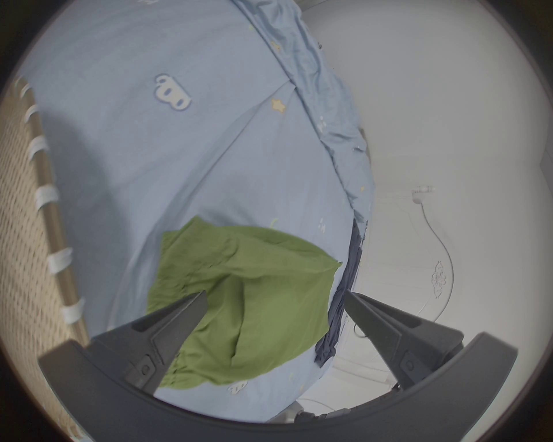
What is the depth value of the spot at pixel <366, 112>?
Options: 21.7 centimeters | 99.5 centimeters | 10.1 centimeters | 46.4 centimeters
99.5 centimeters
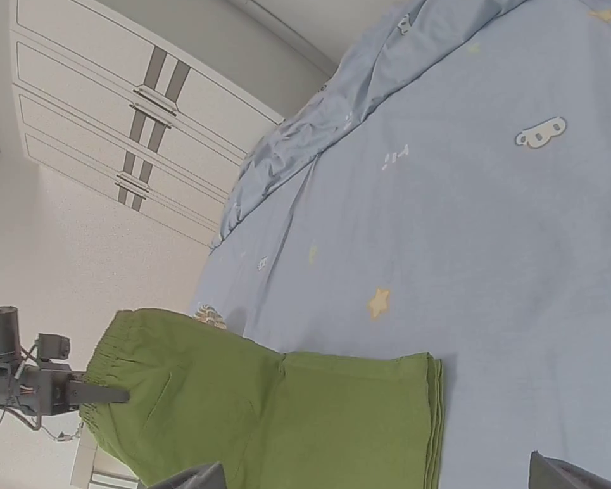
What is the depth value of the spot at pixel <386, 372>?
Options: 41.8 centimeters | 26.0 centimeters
26.0 centimeters
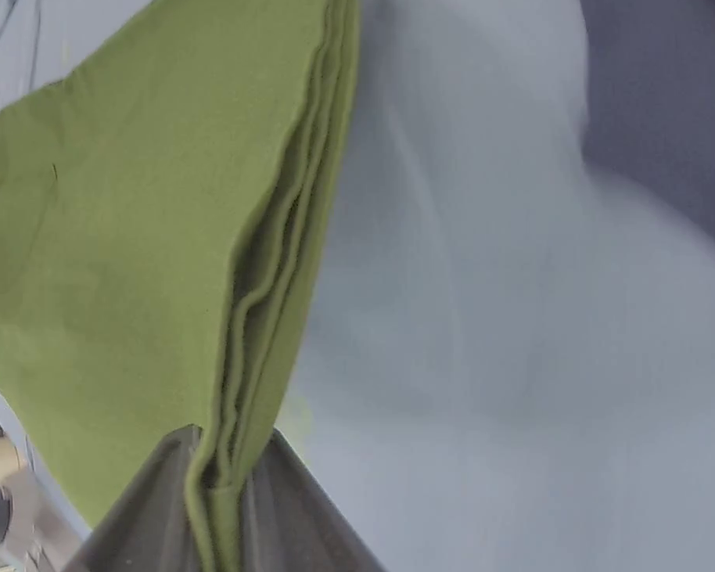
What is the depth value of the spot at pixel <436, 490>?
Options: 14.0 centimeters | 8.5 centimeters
14.0 centimeters
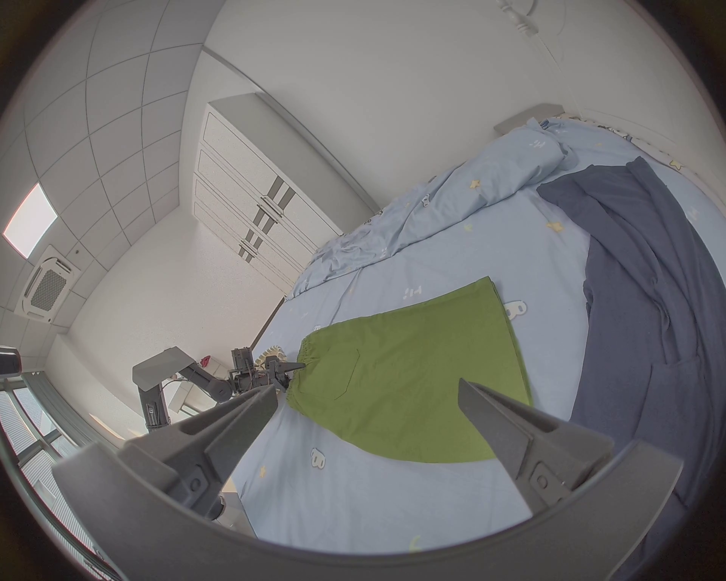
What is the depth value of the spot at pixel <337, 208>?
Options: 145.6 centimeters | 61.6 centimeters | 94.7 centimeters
145.6 centimeters
